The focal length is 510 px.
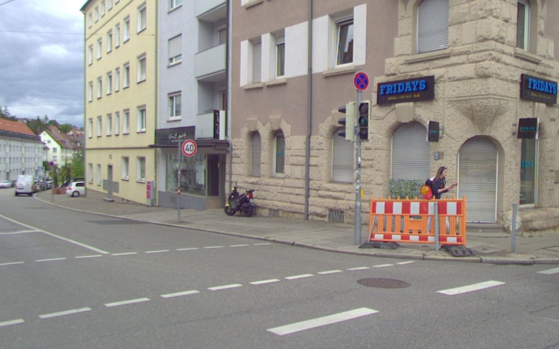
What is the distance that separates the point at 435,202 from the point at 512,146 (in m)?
3.62

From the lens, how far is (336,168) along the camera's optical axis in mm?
16903

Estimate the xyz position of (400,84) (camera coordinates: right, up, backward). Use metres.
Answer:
(3.33, 2.38, -14.04)

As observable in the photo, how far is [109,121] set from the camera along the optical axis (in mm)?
38157

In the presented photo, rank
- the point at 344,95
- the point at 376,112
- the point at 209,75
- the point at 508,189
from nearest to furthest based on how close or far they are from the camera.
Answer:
the point at 508,189, the point at 376,112, the point at 344,95, the point at 209,75

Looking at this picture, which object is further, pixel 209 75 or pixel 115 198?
pixel 115 198

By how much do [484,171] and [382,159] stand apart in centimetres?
292

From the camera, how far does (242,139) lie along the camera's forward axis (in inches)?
824

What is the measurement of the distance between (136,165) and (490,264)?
25.8 meters

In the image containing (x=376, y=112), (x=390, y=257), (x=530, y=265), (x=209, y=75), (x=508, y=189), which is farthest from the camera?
(x=209, y=75)

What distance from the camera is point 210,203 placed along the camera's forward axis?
23.7m

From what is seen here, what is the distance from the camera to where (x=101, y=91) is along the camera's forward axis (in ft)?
128

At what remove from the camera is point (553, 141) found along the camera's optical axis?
1431 cm

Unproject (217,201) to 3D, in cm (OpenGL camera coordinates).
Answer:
(-287, -119, -2378)

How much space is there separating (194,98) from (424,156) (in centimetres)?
1359

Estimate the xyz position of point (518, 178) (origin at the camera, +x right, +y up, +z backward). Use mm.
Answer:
(6153, -95, -13087)

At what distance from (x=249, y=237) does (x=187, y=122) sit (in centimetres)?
1258

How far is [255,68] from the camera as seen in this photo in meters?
20.6

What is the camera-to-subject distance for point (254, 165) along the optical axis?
817 inches

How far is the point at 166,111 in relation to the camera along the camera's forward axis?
27.5m

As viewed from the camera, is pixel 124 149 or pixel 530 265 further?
pixel 124 149

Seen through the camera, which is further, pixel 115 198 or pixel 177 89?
pixel 115 198

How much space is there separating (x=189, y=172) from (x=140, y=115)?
754cm
